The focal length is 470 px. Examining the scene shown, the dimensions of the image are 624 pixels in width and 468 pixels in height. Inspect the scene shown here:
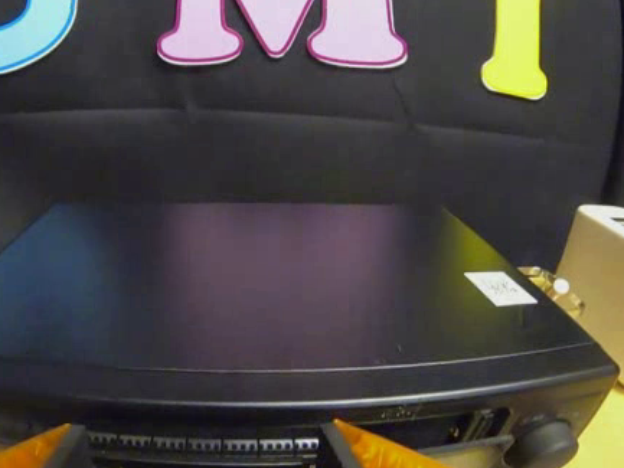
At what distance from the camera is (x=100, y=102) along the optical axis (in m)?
0.577

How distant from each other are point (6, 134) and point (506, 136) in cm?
79.3

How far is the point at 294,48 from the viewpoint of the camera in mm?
622

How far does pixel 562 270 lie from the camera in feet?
1.816

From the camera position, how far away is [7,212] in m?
0.584

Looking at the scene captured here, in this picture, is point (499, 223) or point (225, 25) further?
point (499, 223)

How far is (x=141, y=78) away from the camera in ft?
1.911

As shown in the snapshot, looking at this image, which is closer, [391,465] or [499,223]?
[391,465]

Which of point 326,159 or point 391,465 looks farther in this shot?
point 326,159

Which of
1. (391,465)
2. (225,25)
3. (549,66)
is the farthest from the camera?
(549,66)

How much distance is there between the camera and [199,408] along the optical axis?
0.141 metres

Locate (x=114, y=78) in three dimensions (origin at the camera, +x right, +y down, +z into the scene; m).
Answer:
(-0.258, -0.249, 0.572)

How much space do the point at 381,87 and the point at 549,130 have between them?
0.357 m

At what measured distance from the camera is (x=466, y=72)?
27.63 inches

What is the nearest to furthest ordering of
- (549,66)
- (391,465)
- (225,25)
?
(391,465), (225,25), (549,66)

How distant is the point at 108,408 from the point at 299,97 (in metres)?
0.591

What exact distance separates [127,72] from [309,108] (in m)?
0.260

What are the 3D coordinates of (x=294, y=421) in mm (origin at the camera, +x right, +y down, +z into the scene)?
(-3, 71, 148)

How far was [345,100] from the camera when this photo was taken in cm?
66.6

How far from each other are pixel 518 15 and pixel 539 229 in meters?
0.447

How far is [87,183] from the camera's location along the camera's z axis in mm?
606

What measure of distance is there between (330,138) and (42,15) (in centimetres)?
46.4

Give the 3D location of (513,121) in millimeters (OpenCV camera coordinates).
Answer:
(361, -219, 753)
